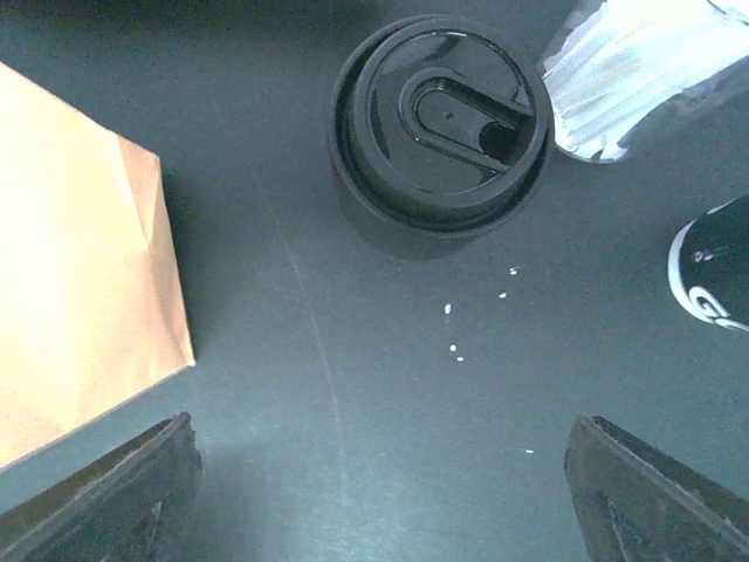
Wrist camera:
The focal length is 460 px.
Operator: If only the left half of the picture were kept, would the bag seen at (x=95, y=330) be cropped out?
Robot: no
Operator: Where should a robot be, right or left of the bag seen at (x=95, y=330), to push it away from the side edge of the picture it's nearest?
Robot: left
